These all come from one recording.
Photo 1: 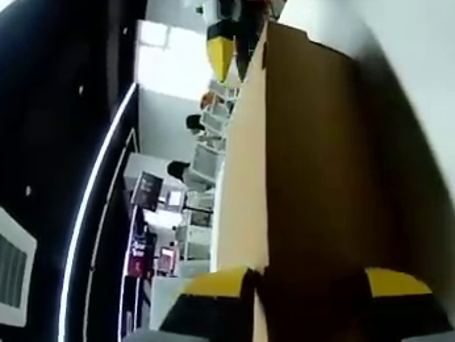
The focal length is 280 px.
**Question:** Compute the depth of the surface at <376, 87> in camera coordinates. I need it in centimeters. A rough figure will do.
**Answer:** approximately 20 centimetres

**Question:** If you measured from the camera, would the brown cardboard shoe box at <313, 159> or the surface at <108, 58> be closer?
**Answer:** the brown cardboard shoe box at <313, 159>

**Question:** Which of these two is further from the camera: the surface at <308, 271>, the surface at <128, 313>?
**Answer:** the surface at <128, 313>

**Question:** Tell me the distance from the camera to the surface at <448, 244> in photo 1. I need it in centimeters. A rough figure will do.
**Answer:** approximately 11 centimetres

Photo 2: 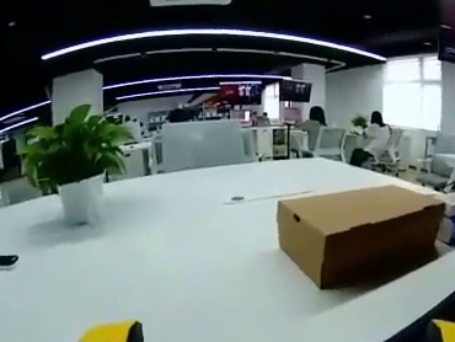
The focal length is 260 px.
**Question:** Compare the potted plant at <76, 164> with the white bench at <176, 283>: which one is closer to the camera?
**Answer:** the white bench

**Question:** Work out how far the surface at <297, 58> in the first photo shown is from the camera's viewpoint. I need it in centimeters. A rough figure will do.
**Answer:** approximately 20 centimetres

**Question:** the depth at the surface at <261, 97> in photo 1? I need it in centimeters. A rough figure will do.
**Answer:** approximately 18 centimetres

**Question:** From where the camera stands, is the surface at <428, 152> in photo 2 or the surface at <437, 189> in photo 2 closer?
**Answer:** the surface at <437, 189> in photo 2

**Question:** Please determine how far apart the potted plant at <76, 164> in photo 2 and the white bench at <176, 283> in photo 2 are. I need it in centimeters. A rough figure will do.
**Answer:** approximately 47 centimetres

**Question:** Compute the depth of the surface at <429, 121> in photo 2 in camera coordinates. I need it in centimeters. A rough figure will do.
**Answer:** approximately 391 centimetres

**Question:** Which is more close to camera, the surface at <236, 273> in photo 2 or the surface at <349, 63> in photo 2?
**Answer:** the surface at <236, 273> in photo 2

